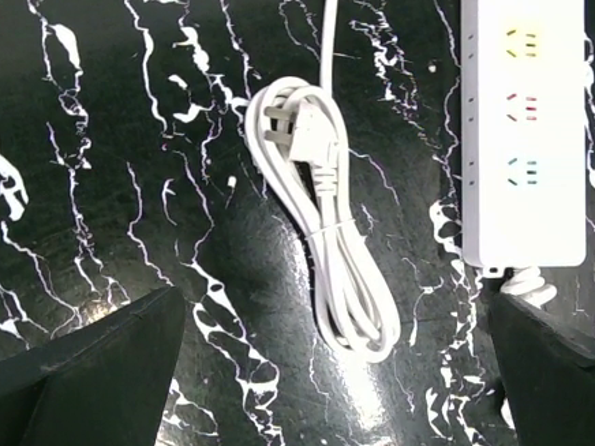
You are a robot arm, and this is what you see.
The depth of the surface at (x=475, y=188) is 0.336 meters.
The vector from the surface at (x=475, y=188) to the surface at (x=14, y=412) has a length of 0.307 meters.
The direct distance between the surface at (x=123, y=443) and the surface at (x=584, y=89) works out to 0.390 meters.
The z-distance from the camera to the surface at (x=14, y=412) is 0.076 meters.
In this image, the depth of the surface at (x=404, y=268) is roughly 0.350 meters.
